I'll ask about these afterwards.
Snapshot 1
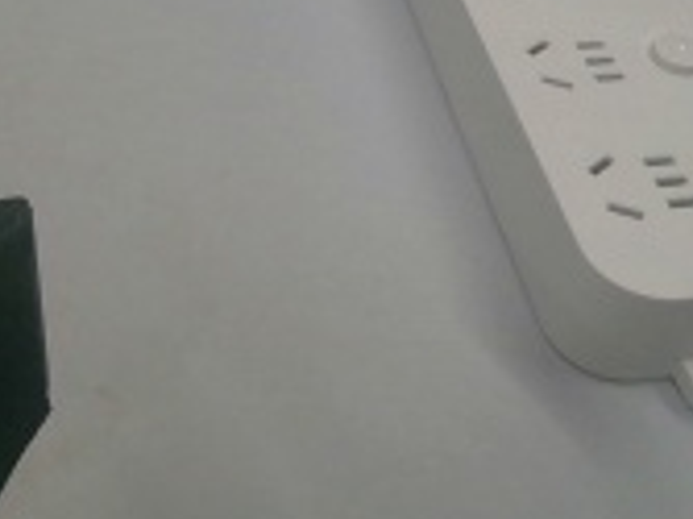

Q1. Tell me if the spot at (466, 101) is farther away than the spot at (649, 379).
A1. Yes.

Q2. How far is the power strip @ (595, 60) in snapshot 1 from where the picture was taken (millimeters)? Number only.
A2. 226

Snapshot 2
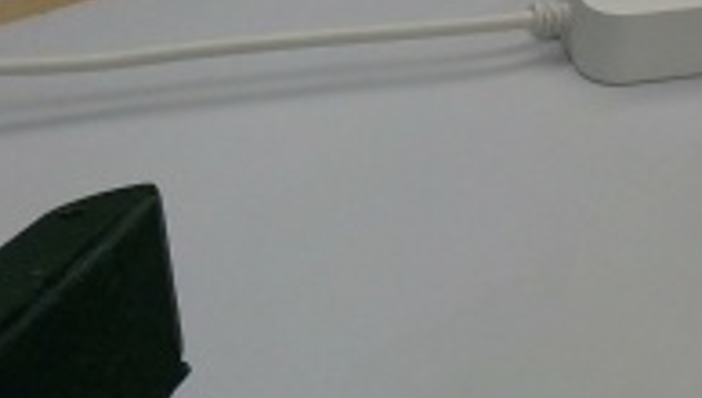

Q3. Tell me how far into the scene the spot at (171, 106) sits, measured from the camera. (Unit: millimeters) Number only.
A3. 356

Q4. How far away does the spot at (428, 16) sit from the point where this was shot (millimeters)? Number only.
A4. 396

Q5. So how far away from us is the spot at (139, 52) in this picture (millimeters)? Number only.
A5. 362

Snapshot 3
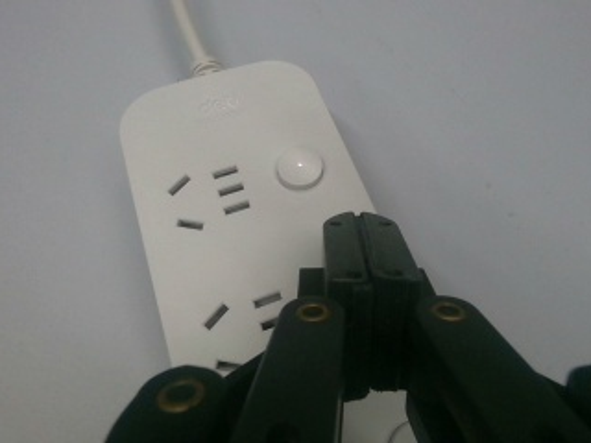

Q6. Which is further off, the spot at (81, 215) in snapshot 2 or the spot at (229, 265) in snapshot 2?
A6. spot at (229, 265) in snapshot 2

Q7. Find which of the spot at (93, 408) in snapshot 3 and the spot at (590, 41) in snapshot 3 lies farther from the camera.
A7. spot at (590, 41) in snapshot 3

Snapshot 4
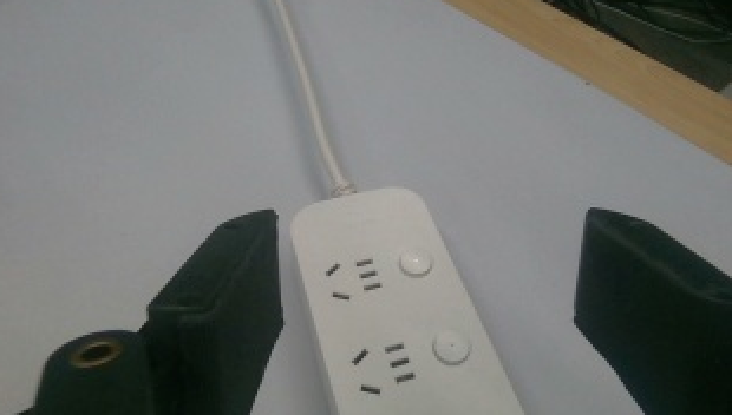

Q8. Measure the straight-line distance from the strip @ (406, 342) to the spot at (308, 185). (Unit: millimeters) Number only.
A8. 124

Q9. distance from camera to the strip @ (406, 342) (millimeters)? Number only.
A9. 207

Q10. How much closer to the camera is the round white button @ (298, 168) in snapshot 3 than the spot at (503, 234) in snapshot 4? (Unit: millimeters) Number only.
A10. 158

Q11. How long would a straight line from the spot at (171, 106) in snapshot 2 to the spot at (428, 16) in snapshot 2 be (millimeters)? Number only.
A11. 132

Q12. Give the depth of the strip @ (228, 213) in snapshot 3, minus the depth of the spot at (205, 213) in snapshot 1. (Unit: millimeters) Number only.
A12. -103

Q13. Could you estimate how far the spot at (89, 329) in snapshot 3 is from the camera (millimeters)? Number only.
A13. 137

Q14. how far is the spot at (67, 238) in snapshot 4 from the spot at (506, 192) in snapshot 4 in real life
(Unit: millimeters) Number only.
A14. 241

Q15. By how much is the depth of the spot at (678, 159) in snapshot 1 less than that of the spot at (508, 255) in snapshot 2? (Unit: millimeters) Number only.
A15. 41

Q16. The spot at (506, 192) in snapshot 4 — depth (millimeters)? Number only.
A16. 301

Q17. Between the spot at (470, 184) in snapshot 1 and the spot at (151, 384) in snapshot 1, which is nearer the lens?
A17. spot at (151, 384) in snapshot 1

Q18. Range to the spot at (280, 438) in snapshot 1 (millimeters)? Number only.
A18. 188

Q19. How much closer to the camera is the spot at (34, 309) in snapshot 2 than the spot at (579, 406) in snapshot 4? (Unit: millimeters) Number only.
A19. 150

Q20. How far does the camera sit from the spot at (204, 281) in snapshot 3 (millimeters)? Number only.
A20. 111

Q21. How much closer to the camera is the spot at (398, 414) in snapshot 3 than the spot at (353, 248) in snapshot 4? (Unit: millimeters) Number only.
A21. 154

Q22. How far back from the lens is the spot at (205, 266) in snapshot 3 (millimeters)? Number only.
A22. 113

